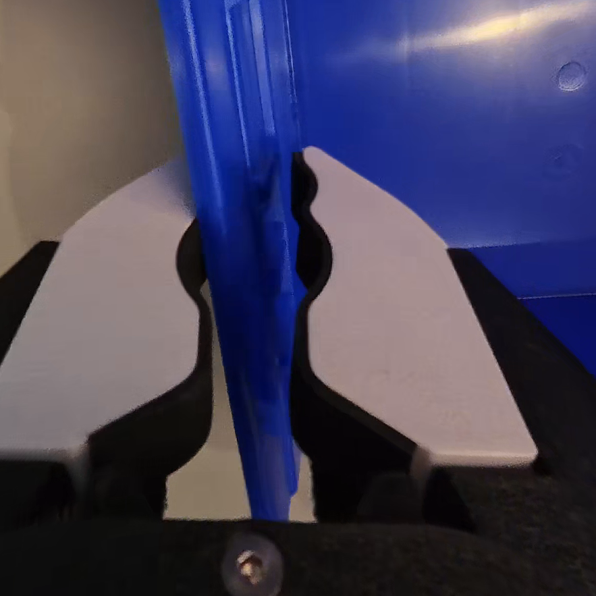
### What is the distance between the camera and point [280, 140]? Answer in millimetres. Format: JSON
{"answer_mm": 149}

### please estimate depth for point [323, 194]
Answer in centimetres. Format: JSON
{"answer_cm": 10.8}

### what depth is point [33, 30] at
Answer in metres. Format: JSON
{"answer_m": 0.169}

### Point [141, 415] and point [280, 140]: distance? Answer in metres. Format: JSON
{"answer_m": 0.100}

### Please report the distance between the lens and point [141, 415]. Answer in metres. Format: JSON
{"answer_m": 0.070}

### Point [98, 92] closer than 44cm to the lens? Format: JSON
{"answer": true}

